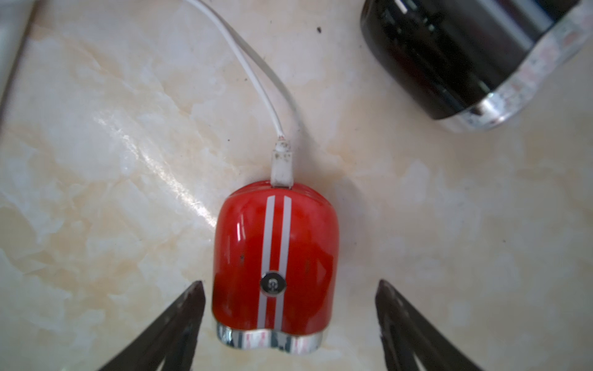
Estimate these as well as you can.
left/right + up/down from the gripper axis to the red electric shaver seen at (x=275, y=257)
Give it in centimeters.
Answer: left 0.6 / up 2.8
